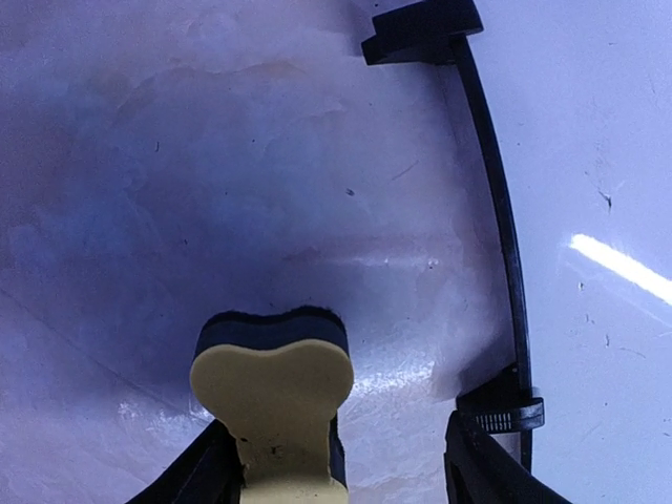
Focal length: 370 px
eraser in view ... 1
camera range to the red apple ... red apple not found
